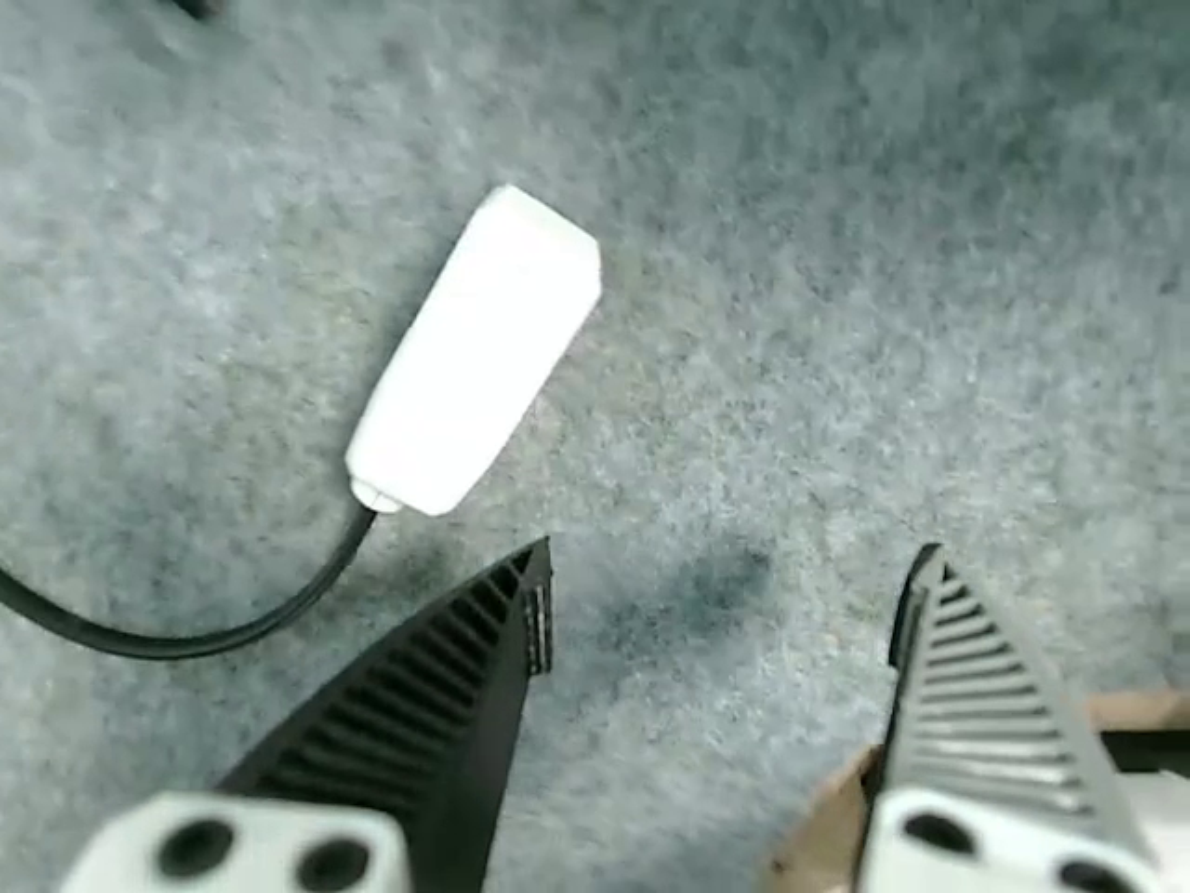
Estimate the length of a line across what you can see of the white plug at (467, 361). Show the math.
True span ≈ 2.3 cm
Edges: (410, 329), (533, 399)
Span in pixels = √((533 - 410)² + (399 - 329)²) = 142 px
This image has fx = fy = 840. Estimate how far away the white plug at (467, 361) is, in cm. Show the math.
Depth = focal length · true span / span in pixels = 840 · 2.3 / 142 = 13.6 cm
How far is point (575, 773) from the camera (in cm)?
17.5
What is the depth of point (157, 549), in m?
0.166
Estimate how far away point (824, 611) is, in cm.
15.6
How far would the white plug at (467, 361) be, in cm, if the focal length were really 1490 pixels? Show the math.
Depth = focal length · true span / span in pixels = 1490 · 2.3 / 142 = 24.1 cm
